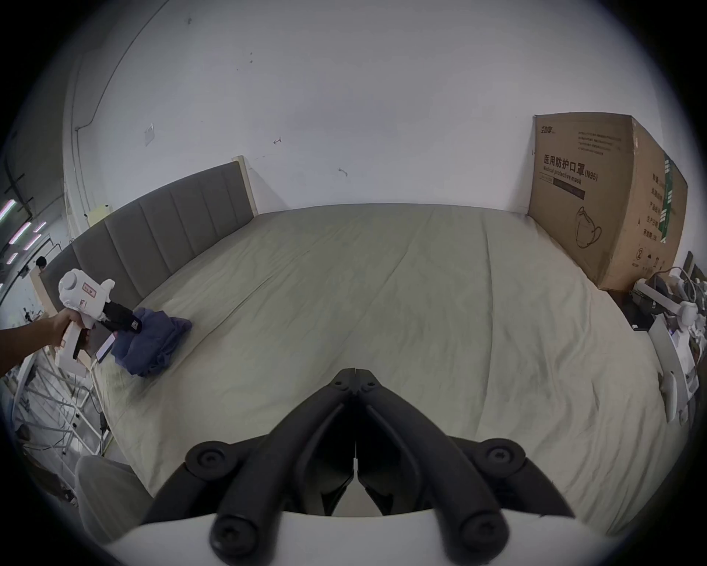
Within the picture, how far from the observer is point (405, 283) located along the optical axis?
1.384 ft

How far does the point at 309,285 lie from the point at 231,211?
0.838m

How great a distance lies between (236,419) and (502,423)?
13.72 inches

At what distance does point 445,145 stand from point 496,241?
1.690 ft

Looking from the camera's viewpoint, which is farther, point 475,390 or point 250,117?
point 250,117

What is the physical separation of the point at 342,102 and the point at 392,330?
0.979 meters

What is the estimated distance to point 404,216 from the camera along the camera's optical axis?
0.758 metres

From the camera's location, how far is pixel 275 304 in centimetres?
41.9

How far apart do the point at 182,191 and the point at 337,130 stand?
29.63 inches

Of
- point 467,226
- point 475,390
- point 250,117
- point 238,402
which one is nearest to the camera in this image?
point 475,390

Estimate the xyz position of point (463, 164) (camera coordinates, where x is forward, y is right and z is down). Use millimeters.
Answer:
(755, 495, -531)

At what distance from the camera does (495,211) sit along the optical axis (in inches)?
30.85

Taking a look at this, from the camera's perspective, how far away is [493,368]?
0.240m

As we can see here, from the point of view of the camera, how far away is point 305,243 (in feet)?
2.159

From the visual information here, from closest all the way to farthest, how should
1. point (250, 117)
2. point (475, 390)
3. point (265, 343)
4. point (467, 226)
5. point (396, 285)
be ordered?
point (475, 390)
point (265, 343)
point (396, 285)
point (467, 226)
point (250, 117)

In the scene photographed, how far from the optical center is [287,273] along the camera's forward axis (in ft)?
1.685

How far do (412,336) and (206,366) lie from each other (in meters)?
0.362

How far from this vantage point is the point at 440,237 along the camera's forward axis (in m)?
0.579

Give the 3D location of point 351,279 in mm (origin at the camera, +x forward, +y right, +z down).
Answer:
(458, -4, -10)

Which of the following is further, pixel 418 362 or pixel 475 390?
pixel 418 362

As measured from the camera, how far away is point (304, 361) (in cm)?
29.9

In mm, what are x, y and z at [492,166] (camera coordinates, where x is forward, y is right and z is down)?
(713, 629, -526)

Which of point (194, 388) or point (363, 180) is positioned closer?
point (194, 388)
